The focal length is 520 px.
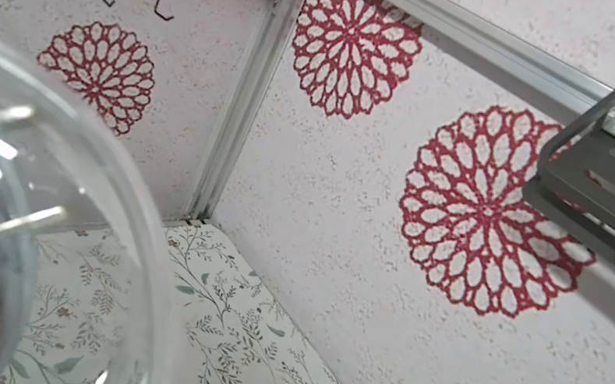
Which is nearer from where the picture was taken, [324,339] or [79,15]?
[79,15]

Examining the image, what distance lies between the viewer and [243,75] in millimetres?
807

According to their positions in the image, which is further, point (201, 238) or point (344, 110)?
point (201, 238)

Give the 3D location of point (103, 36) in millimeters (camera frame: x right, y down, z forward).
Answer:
(-256, -180, 623)

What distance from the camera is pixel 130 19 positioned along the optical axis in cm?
63.4

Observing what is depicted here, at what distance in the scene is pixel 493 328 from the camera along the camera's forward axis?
1.967 ft

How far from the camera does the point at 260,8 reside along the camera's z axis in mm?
757

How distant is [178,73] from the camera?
730mm

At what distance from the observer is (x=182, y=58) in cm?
71.9

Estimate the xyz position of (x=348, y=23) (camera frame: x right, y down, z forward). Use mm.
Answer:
(49, -208, 714)

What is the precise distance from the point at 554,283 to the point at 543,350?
0.065 metres

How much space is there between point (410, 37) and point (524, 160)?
0.627 feet

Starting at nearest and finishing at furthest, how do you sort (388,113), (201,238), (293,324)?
(388,113) → (293,324) → (201,238)

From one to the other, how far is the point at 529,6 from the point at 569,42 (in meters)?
0.054

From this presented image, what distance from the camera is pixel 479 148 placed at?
0.607 metres

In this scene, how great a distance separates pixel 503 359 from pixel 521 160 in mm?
199

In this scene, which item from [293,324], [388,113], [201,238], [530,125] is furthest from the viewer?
[201,238]

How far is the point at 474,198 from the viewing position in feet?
2.005

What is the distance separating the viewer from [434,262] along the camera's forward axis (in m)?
0.642

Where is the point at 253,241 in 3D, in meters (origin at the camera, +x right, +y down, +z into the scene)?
(-0.091, 0.073, 0.833)

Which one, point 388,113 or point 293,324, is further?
point 293,324

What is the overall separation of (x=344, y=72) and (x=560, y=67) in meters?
0.273

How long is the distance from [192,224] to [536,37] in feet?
1.714
